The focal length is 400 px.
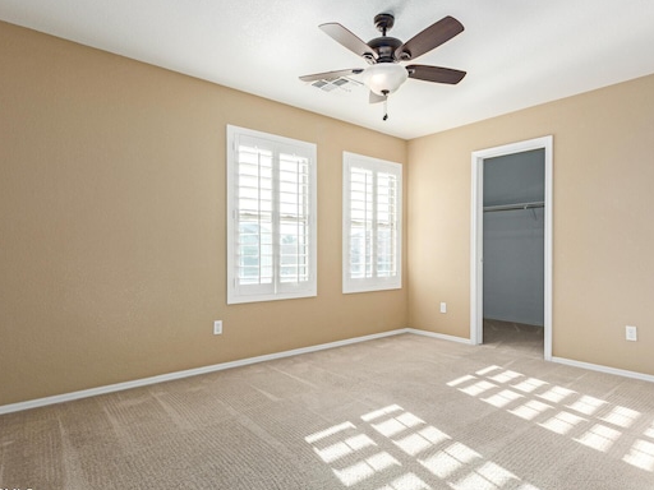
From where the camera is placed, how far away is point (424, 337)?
528 cm

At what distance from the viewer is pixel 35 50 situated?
3.13 m

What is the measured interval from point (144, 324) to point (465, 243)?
3645 mm

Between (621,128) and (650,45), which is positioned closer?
(650,45)

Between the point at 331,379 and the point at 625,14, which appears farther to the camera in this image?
the point at 331,379

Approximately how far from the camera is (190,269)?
150 inches

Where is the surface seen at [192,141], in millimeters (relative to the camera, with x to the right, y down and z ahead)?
(-1236, -962, 3838)

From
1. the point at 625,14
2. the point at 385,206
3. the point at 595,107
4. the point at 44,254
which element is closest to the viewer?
the point at 625,14

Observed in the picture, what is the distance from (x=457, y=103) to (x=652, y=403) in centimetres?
322

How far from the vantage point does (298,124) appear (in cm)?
454

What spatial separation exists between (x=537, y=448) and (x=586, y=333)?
2117mm

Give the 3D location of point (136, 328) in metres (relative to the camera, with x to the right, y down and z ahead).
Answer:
(-1.60, 0.71, 3.52)

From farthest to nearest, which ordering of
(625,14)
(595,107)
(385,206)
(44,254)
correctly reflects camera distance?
(385,206) > (595,107) > (44,254) > (625,14)

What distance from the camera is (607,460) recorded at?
6.96 ft

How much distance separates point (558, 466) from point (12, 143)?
13.4 feet

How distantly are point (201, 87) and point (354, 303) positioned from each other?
2928 mm

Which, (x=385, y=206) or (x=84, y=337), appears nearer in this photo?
(x=84, y=337)

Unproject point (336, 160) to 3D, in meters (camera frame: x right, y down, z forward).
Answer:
(0.13, -1.02, 4.87)

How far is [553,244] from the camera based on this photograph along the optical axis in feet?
13.5

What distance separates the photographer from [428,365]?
399cm

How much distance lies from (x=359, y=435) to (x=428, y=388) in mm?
1045

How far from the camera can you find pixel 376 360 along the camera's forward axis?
4.20 metres

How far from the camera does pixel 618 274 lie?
143 inches
